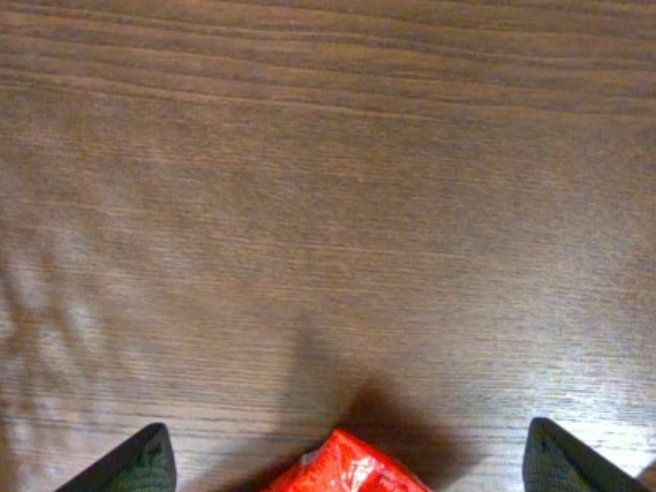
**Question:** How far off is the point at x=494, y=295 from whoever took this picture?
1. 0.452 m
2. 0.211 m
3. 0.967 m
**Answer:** 2.

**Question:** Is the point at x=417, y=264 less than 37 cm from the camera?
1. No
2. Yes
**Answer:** 2.

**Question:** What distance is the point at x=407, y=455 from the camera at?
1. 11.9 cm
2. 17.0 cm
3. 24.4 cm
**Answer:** 3.

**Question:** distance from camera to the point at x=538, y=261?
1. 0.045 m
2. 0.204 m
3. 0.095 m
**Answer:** 2.

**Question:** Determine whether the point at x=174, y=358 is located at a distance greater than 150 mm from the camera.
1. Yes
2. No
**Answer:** 1.

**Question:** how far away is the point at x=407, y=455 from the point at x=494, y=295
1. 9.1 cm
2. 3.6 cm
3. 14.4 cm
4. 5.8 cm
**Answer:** 1.

